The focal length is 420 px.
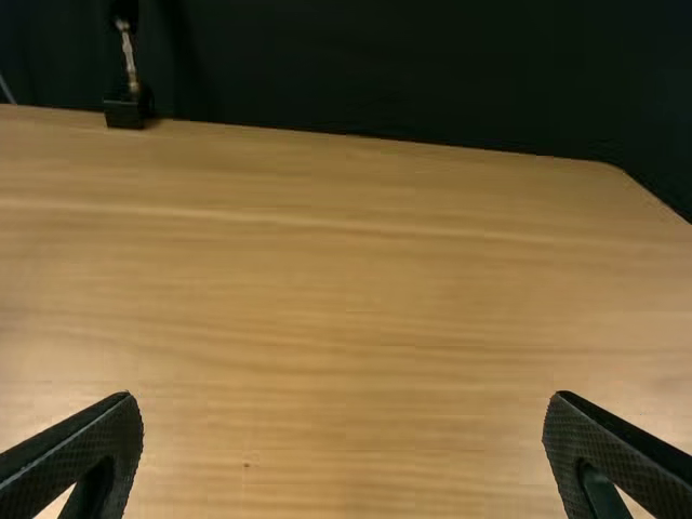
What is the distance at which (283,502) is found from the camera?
0.685 feet

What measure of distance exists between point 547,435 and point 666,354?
1.032 feet

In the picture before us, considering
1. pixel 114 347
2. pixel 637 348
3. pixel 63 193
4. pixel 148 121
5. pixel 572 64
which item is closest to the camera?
pixel 114 347

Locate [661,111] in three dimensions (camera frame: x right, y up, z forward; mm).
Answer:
(509, 236, 655)

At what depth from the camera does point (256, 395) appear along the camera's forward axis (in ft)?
0.837

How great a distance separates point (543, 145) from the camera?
0.691m

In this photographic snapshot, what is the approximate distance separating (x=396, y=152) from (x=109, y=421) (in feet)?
1.764

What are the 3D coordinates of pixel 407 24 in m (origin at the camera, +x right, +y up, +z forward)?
(0.097, 0.338, 0.594)

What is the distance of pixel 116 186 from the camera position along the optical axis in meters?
0.426

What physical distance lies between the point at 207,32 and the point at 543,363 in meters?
0.611

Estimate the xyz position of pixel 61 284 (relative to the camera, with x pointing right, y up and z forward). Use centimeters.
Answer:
(-20.7, -1.8, 30.9)

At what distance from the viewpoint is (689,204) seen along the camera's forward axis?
0.748 metres

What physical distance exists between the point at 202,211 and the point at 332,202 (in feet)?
0.434

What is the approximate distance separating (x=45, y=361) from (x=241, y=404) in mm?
126

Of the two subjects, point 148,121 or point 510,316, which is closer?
point 510,316

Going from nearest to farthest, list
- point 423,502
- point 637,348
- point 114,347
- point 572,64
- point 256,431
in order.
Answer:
1. point 423,502
2. point 256,431
3. point 114,347
4. point 637,348
5. point 572,64

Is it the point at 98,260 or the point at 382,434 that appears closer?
the point at 382,434

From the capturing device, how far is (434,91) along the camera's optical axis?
25.43 inches

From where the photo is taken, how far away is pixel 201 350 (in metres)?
0.277

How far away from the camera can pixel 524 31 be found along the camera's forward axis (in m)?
0.595

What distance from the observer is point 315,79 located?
2.102 feet

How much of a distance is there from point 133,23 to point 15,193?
26.2 cm

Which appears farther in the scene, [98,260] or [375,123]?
[375,123]
